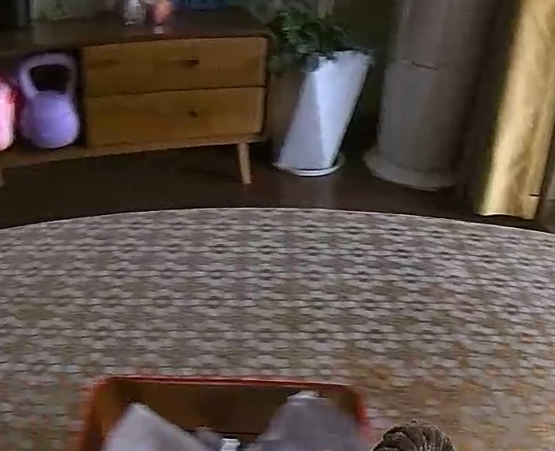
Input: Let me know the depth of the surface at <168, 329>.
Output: 521mm
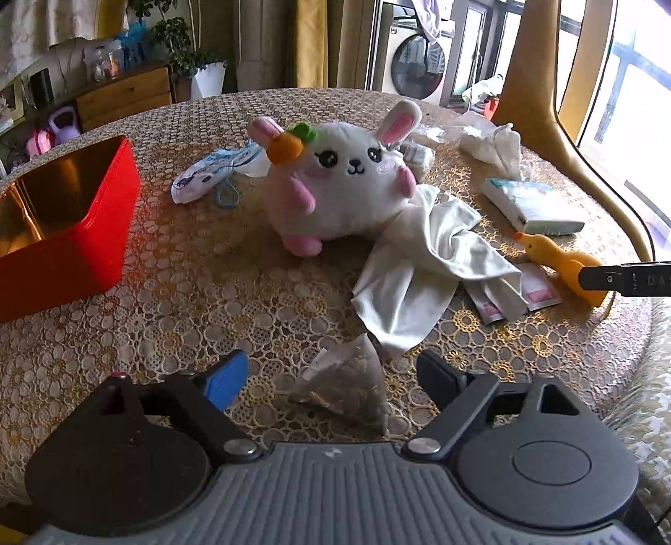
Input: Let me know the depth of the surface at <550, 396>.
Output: 71mm
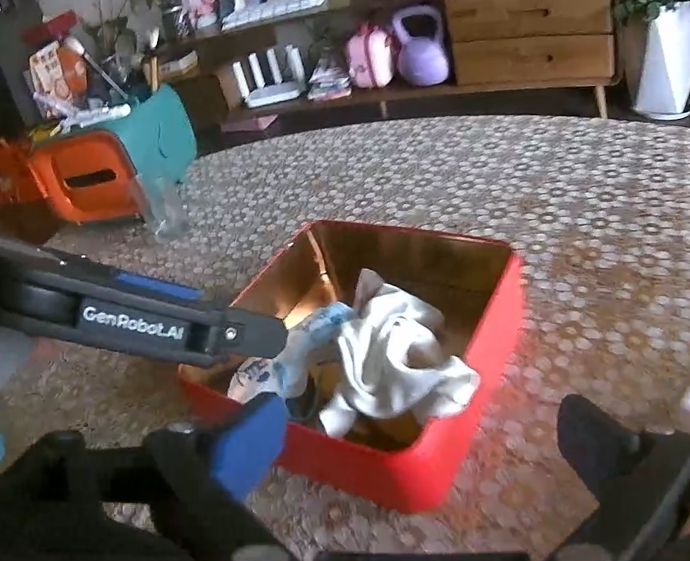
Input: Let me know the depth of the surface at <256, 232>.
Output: 592mm
